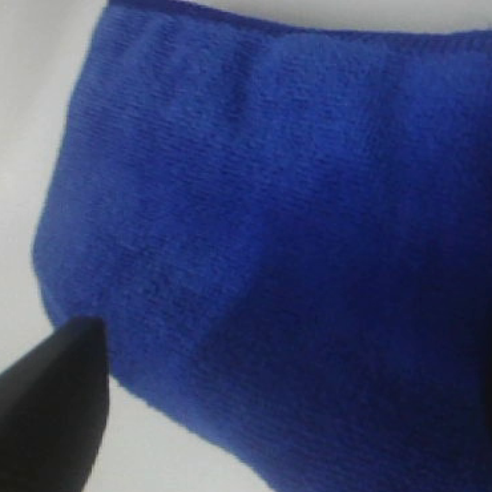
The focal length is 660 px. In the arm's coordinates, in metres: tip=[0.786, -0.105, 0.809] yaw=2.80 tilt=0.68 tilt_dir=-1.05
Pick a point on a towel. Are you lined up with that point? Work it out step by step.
Towel: pixel (374, 240)
Going straight down, the gripper lands at: (331, 350)
Error right in the picture ≈ 0.008 m
Error up in the picture ≈ 0.022 m
Picture right, in the arm's axes = (cos(yaw), sin(yaw)) = (cos(2.80), sin(2.80)) = (-0.942, 0.335)
Picture up, in the arm's axes = (-sin(yaw), cos(yaw)) = (-0.335, -0.942)
Move = error right × picture right + error up × picture up = 0.008 × (-0.942, 0.335) + 0.022 × (-0.335, -0.942) = (-0.015, -0.018) m
Goal = tip + move = (0.786, -0.105) + (-0.015, -0.018) = (0.771, -0.123) m
Distance to move = √((-0.015)² + (-0.018)²) = 0.023 m
Lined up (within 0.02 m)? 0.023 ≥ 0.02, so no
